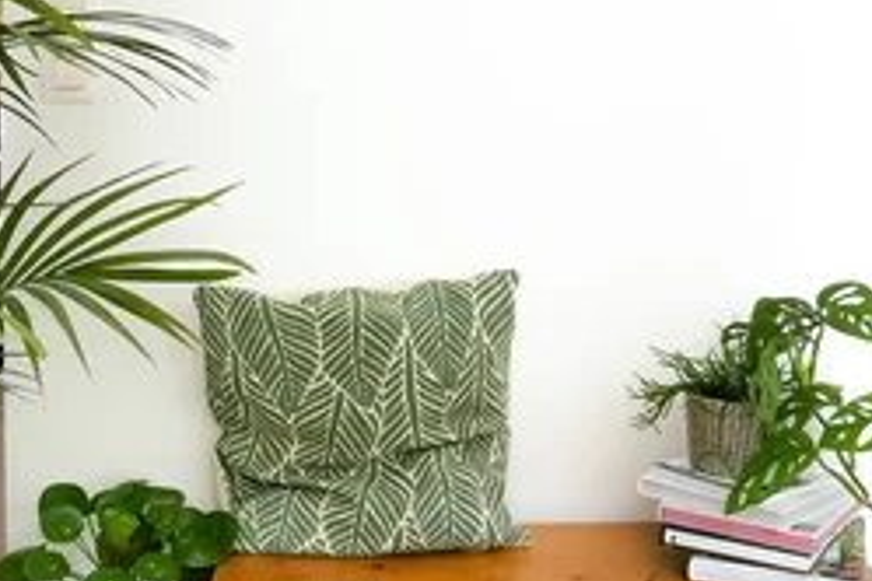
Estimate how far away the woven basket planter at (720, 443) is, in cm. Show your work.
Endpoints: (721, 399), (721, 479)
Real size: about 10.9 cm
Size in the image = 479 - 399 = 80 px
Focal length: about 1170 px
Distance = focal length * real size / size in the image = 1170 * 10.9 / 80 = 159.4 cm
